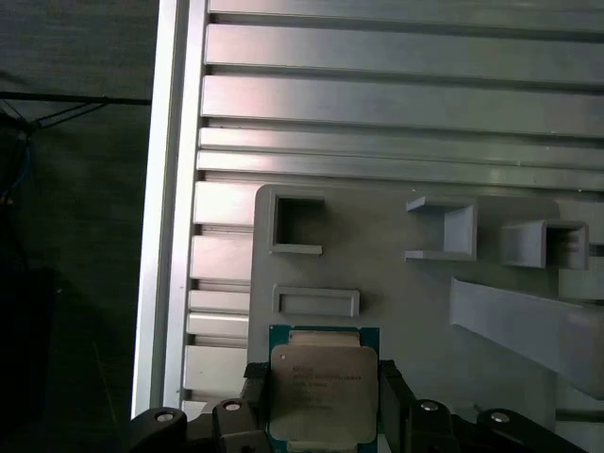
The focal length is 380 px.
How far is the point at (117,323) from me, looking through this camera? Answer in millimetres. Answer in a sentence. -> Looking through the camera, the point at (117,323) is about 1102 millimetres away.
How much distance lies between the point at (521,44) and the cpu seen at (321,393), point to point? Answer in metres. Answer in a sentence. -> The distance from the point at (521,44) to the cpu seen at (321,393) is 0.286 metres.
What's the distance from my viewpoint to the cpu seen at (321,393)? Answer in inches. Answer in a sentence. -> Relative to the camera, the cpu seen at (321,393) sits at a depth of 5.8 inches.
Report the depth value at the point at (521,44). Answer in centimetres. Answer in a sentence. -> From where the picture was taken, the point at (521,44) is about 27.6 centimetres away.
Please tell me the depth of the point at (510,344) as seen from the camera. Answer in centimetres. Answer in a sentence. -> The distance from the camera to the point at (510,344) is 19.0 centimetres.
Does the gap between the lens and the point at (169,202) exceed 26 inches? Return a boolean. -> False
